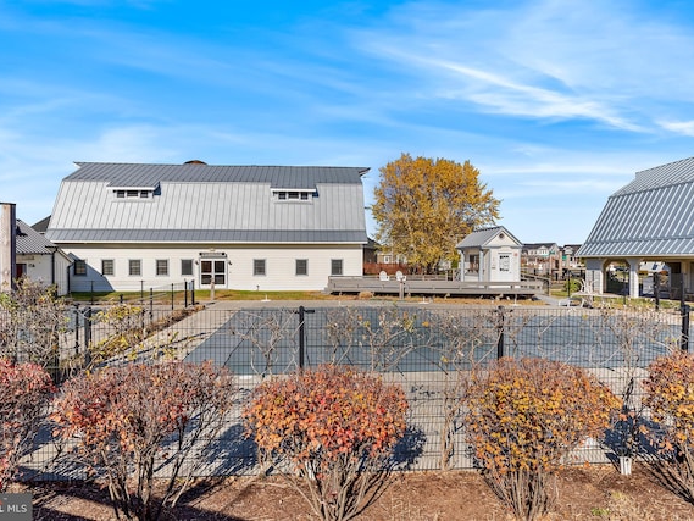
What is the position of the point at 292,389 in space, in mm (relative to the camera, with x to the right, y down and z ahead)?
(-503, 1179, 4472)

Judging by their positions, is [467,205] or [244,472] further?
[467,205]

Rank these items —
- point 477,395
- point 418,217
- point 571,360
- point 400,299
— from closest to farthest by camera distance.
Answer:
point 477,395 → point 571,360 → point 400,299 → point 418,217

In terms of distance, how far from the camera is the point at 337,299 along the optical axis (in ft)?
86.9

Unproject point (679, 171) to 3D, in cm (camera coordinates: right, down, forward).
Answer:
(2047, -548, 3060)

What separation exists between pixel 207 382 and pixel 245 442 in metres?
2.14

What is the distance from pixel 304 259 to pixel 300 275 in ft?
3.47

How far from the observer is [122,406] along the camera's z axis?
411 centimetres

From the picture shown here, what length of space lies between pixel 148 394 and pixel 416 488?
3.00m

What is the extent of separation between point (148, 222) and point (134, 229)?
3.14 ft

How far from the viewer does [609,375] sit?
987 centimetres

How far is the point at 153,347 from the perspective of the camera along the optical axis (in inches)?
229

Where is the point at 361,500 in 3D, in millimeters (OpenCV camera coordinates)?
(147, 2449, 5008)

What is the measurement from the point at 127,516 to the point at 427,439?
3844 mm

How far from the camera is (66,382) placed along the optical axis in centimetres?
451

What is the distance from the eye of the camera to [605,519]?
4708 millimetres

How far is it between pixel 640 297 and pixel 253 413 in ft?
96.3

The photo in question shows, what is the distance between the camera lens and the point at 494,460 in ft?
15.2

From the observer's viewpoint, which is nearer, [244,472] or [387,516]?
[387,516]

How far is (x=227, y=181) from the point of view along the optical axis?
34.1m

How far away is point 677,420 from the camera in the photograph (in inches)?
196

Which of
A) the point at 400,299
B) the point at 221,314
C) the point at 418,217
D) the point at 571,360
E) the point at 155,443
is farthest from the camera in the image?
the point at 418,217

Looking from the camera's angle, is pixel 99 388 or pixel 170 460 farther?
pixel 170 460
